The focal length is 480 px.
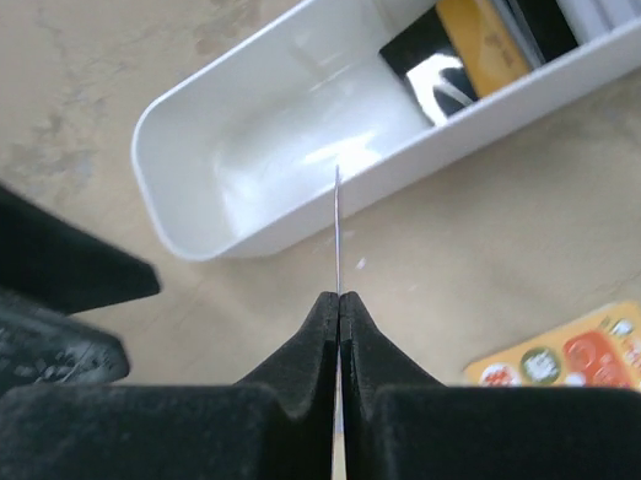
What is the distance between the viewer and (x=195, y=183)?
0.341 m

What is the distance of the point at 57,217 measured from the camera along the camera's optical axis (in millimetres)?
192

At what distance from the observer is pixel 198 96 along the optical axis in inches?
11.70

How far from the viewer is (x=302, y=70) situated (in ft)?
1.024

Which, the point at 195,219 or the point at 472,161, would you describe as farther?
the point at 195,219

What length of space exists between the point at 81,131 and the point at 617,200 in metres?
0.411

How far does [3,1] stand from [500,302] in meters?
0.512

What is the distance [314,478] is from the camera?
0.192ft

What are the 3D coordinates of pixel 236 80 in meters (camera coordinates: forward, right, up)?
(0.296, -0.051, 0.096)

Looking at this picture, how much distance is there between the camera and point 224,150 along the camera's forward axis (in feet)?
1.180

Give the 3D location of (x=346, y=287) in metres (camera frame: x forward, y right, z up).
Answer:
(0.327, 0.018, -0.033)

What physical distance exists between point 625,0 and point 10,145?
0.488 meters

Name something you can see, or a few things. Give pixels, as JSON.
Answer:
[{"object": "card", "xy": [338, 227]}]

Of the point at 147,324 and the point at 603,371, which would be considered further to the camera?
the point at 147,324

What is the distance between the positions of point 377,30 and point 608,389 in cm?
30.9

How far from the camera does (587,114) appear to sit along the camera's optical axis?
277 mm

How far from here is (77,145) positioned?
422mm

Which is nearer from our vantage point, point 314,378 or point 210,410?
point 210,410
